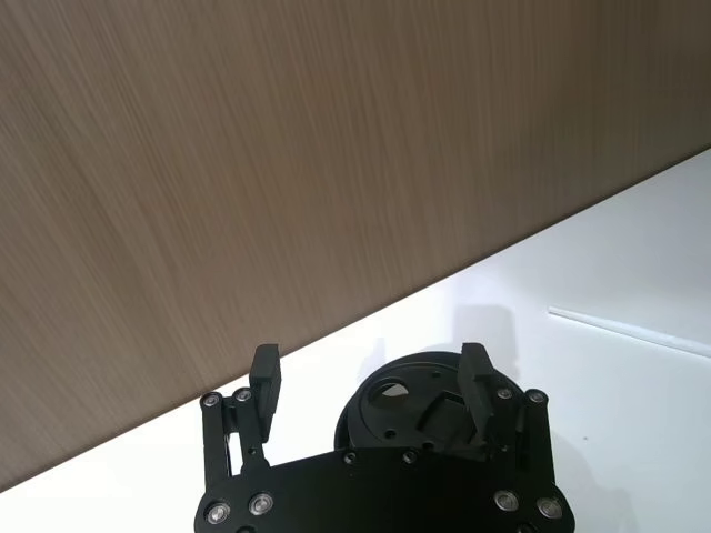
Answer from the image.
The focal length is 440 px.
Prompt: Quick sanity check: pixel (99, 209) more than 500 millimeters out from the camera? (yes/no)
Response: no

Prompt: Work out how far pixel (304, 203) is from the camera's viewpoint. A rough figure will do.
Response: 387 millimeters

Prompt: Depth estimate for pixel (90, 61), please. A rough figure will do.
Response: 288 millimeters

Prompt: What's farther from the viewpoint: pixel (576, 224) or pixel (94, 27)?
Response: pixel (576, 224)

Prompt: quick q: pixel (21, 128) under 400 millimeters from the cam? (yes/no)
Response: yes

Prompt: From where this photo was taken, how far away is pixel (83, 263)? A rough figure will do.
Response: 327 millimeters

